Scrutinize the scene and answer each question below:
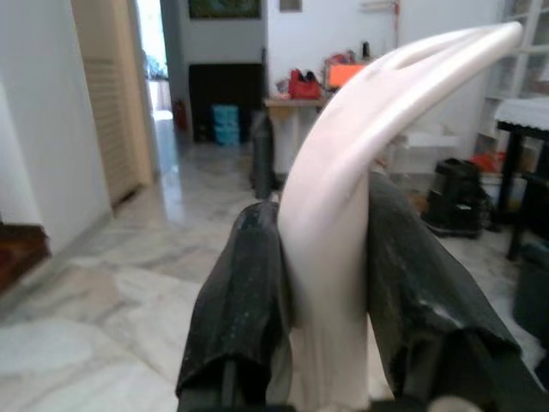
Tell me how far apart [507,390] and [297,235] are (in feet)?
0.159

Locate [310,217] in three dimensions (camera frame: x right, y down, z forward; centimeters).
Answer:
(0.7, 0.3, 6.6)

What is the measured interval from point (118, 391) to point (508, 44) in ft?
3.953

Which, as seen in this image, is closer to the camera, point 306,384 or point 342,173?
point 342,173

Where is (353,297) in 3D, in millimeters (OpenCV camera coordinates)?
(17, 21, 76)

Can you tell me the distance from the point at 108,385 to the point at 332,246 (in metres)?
1.194

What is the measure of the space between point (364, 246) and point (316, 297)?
0.015 metres

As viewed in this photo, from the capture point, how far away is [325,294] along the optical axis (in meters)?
0.074

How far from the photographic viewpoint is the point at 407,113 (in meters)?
0.063

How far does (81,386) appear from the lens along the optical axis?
1.009 m

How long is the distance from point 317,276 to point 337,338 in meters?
0.019

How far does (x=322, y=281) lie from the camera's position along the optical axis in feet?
0.236

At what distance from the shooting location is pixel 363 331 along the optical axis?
8.4cm

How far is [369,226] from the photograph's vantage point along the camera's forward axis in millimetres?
71

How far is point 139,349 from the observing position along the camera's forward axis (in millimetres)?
1132

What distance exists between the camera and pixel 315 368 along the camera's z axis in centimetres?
8.3

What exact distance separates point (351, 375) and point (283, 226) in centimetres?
4.6

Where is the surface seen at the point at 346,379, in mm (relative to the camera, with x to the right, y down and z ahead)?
(18, 45, 88)

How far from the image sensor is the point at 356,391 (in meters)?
0.093
